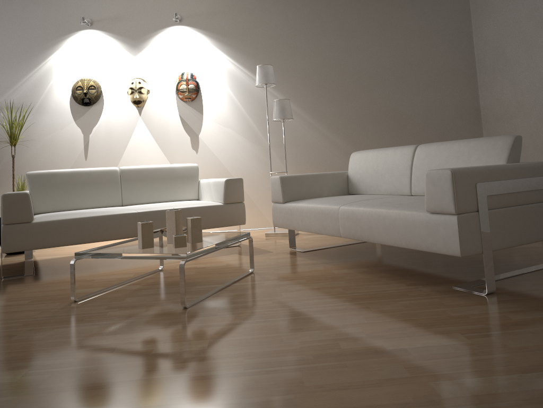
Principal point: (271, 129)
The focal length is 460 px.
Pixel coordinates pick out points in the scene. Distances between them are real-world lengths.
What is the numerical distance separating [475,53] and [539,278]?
3524mm

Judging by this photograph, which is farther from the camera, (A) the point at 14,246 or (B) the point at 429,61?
(B) the point at 429,61

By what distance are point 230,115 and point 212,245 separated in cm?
277

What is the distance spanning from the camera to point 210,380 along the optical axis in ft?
4.62

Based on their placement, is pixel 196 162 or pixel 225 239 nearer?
pixel 225 239

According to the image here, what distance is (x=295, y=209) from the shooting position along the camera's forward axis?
329cm

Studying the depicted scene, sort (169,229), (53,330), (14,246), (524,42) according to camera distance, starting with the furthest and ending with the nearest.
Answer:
(524,42) → (14,246) → (169,229) → (53,330)

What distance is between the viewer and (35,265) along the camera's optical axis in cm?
360

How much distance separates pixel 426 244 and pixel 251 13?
3665mm

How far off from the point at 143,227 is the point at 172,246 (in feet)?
0.61

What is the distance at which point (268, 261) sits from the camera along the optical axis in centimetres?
320

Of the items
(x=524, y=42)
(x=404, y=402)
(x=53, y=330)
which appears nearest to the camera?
(x=404, y=402)

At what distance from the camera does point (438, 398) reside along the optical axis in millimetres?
1218

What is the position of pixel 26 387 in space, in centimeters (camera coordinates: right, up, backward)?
(-76, -80, -144)

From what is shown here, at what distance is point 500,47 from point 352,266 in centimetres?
316

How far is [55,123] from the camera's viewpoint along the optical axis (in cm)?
500

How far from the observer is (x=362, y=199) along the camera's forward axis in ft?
9.84

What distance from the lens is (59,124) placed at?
5.01 metres

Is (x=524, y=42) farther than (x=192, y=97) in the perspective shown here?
No

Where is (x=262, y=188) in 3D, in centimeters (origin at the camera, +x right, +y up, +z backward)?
(-10, -64, -506)

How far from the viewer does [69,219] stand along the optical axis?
3258 millimetres

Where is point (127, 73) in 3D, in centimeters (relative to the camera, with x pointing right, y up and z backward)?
(-159, 61, -509)

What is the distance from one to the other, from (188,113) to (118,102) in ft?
2.51
